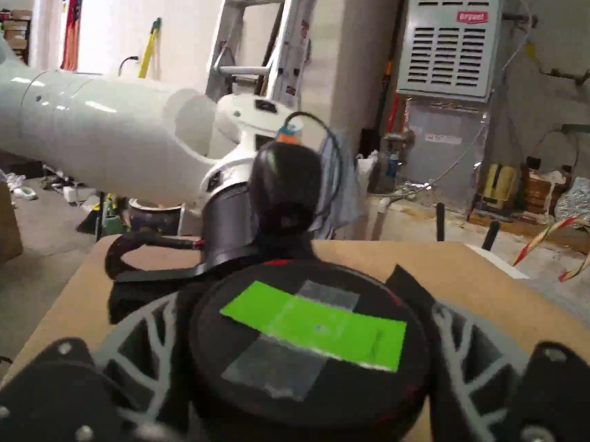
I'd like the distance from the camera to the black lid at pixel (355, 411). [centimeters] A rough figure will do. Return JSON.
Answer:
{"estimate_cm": 7}
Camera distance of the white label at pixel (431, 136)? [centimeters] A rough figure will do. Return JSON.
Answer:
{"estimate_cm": 146}
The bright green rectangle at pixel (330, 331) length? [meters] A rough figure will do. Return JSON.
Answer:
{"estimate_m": 0.05}
